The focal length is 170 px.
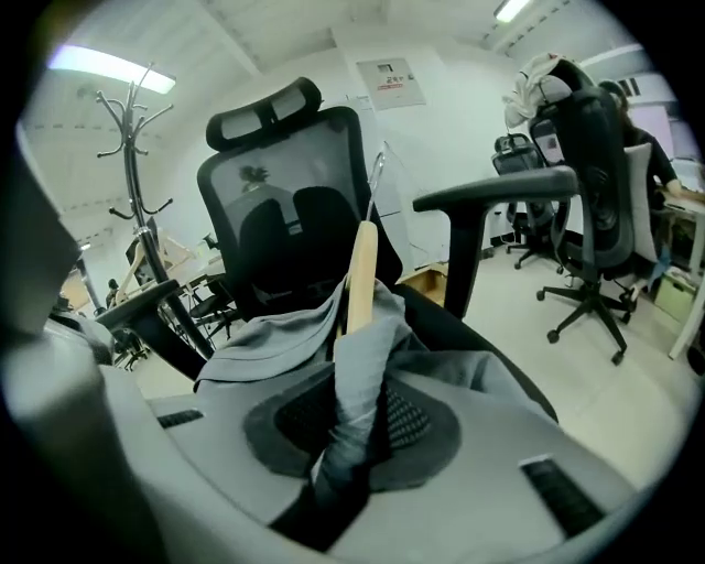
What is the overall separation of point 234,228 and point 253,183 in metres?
0.139

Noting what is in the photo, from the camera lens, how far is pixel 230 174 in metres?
0.378

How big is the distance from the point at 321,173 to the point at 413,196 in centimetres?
114.4

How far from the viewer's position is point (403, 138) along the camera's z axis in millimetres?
1101

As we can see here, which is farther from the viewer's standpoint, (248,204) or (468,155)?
(468,155)

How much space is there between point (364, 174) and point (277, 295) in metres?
0.404

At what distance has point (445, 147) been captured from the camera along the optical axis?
1113 millimetres

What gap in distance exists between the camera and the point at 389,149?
114.1 centimetres

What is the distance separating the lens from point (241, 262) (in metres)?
0.393

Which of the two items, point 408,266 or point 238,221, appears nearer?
point 238,221

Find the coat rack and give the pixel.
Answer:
(131,153)

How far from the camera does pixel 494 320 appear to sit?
0.813 m

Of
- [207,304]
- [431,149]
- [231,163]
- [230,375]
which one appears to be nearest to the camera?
[230,375]

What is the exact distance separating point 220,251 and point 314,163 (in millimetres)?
352

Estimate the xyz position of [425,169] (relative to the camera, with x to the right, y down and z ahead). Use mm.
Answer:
(611, -948, 1191)

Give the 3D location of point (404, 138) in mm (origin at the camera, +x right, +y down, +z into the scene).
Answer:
(425, -1185, 1099)

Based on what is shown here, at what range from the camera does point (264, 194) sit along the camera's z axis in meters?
0.388

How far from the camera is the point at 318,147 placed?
388 millimetres
